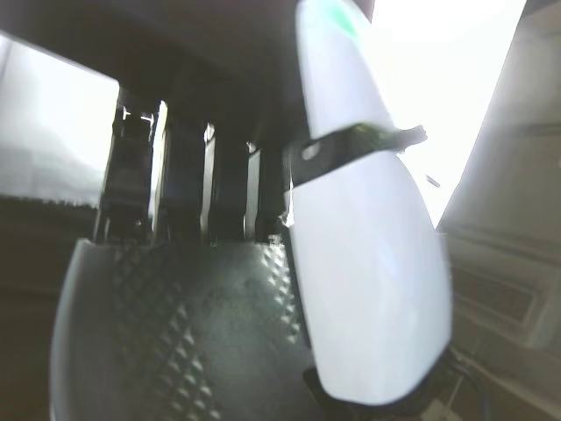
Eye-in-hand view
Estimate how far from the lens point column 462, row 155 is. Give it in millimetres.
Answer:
756 mm.
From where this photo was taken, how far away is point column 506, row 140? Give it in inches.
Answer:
60.0 in.
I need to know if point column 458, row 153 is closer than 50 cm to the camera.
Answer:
No.
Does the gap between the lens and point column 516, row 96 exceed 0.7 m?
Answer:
Yes.
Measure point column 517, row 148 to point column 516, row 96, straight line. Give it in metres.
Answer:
0.265 m.
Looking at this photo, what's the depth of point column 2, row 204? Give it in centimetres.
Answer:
35.3 cm.
